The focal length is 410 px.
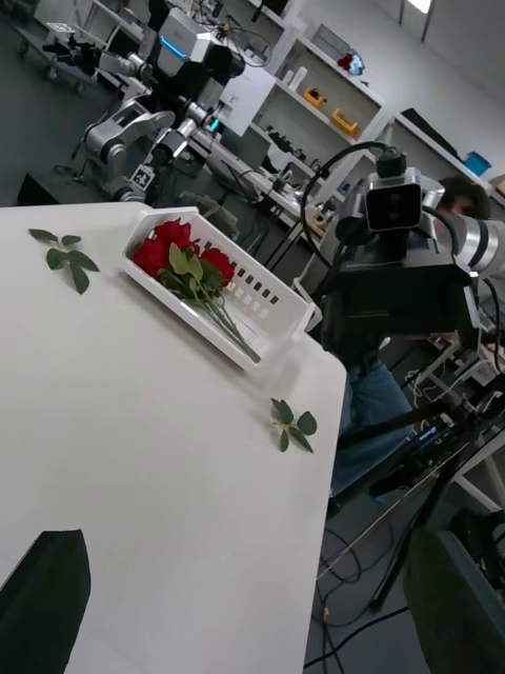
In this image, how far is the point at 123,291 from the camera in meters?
0.739

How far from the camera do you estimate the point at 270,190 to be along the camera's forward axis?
2841 millimetres

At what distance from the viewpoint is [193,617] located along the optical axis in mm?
387

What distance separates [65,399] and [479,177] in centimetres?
538.6

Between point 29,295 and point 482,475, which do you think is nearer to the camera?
point 29,295

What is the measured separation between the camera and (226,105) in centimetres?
277.9

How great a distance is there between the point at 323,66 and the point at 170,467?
5463 mm

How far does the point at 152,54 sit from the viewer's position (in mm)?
2023

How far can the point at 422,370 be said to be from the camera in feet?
13.152

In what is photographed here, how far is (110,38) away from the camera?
4.618 m

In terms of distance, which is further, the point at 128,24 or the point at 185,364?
the point at 128,24

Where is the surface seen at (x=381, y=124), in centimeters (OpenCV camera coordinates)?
(153.9, -249.6, 480.7)

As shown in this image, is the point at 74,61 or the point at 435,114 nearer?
the point at 74,61

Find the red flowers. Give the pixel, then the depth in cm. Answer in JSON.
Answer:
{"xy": [177, 256], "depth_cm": 77.1}

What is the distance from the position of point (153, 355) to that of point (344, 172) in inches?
192.68

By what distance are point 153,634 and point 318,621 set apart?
1345 millimetres

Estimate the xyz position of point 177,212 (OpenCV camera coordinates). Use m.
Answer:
(-0.152, -0.261, 0.861)

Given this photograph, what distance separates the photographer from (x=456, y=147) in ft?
15.354
